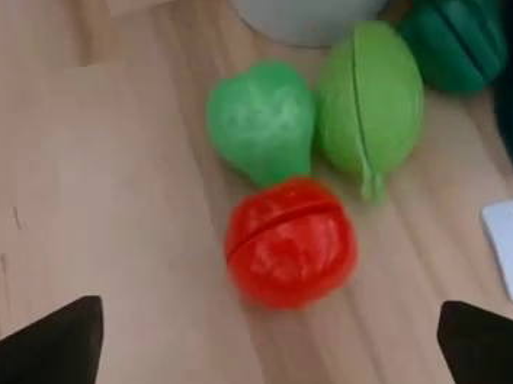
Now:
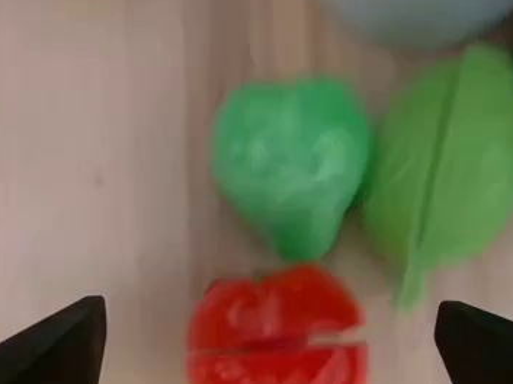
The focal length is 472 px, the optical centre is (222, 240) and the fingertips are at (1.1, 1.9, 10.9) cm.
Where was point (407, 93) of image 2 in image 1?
[327, 62]
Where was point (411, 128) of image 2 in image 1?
[336, 79]
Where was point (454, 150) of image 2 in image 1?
[367, 83]
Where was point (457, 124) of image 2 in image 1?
[363, 67]
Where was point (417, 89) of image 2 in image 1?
[333, 57]
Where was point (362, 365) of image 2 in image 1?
[350, 229]
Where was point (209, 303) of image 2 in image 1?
[233, 221]
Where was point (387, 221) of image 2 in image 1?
[339, 144]
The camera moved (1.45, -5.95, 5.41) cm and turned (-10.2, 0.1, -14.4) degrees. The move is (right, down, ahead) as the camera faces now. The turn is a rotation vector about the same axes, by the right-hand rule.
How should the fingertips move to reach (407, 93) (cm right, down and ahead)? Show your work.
Match in image 1: (327, 62)
Lens distortion: small
Corrected for the turn = (327, 62) rotated by (10.2, -0.1, 14.4) degrees = (390, -5)
Disparity in y = -5 − 93 = -98 px
Pixels from centre = -5 − 240 = -245 px
Depth = (focal length × move down − pixels from centre × move ahead) / disparity = (472 × (-5.95) − (-245) × 5.41) / (-98) = (-2808.4 − (-1325.45)) / (-98) = -1482.95 / (-98) = 15.1 cm
Right of the camera = (x − centre x) × depth / focal length = (407 − 222) × 15.1 / 472 = 5.9 cm
Down from the camera = (y − centre y) × depth / focal length = (93 − 240) × 15.1 / 472 = -4.7 cm
From the fingertips = (right, down, depth) − fingertips = (5.9, -4.7, 15.1) − (1.1, 1.9, 10.9) = (4.8, -6.6, 4.2) cm
Between the fingers? no
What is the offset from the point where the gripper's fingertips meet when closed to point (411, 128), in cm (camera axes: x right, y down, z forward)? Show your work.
Match in image 1: (336, 79)
Lens distortion: small
Corrected for the turn = (336, 79) rotated by (10.2, -0.1, 14.4) degrees = (394, 16)
Disparity in y = 16 − 128 = -112 px
Pixels from centre = 16 − 240 = -224 px
Depth = (focal length × move down − pixels from centre × move ahead) / disparity = (472 × (-5.95) − (-224) × 5.41) / (-112) = (-2808.4 − (-1211.84)) / (-112) = -1596.56 / (-112) = 14.3 cm
Right of the camera = (x − centre x) × depth / focal length = (411 − 222) × 14.3 / 472 = 5.7 cm
Down from the camera = (y − centre y) × depth / focal length = (128 − 240) × 14.3 / 472 = -3.4 cm
From the fingertips = (right, down, depth) − fingertips = (5.7, -3.4, 14.3) − (1.1, 1.9, 10.9) = (4.6, -5.3, 3.4) cm
Between the fingers? no
